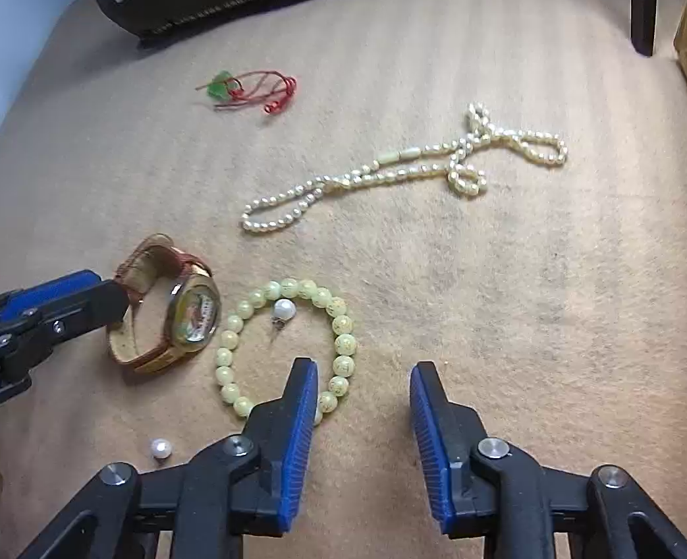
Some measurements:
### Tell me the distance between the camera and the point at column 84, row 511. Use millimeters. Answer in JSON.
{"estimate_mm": 55}

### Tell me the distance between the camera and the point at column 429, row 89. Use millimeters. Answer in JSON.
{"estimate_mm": 175}

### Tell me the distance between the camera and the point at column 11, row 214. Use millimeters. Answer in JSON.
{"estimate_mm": 267}

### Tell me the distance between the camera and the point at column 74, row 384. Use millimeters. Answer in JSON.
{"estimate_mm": 184}

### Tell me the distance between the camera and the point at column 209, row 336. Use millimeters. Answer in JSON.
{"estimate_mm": 166}

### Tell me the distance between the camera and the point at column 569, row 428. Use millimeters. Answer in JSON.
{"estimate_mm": 114}

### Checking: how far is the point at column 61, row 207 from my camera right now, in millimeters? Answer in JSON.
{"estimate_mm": 238}

